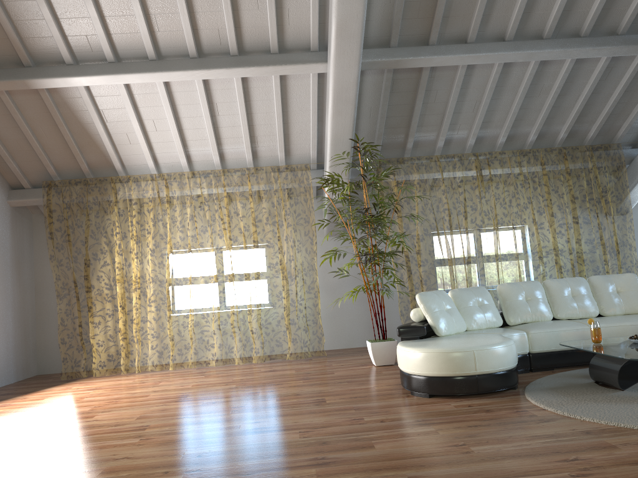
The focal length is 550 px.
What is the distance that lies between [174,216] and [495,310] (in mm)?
11769

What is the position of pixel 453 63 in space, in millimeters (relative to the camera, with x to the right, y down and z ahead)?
(1461, -1907, 5985)

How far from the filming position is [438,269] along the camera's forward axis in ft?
41.7

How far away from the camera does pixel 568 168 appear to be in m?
16.9

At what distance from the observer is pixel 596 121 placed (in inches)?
292

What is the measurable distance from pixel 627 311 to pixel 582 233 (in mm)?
7043

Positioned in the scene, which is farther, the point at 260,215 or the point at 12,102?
the point at 260,215

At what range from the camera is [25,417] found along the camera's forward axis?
4.65 metres

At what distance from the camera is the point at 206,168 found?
24.6 ft

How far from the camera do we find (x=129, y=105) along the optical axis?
6320 millimetres

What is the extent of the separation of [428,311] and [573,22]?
3654 mm

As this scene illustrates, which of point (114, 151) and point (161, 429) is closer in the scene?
point (161, 429)

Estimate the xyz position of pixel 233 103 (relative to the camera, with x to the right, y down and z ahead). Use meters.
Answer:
(-1.01, -1.60, 6.54)

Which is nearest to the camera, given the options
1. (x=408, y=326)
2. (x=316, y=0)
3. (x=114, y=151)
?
(x=408, y=326)

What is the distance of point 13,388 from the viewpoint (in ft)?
21.5

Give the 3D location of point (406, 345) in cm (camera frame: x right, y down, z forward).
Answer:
(71, 86, 446)

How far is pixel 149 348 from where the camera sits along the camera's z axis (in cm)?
1351

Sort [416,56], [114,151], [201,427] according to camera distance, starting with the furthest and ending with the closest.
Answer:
[114,151] > [416,56] > [201,427]

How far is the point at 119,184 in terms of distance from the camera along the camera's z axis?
15802 mm

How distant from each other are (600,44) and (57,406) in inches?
263

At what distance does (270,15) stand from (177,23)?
0.94 metres

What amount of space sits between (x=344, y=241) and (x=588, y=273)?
7771 millimetres
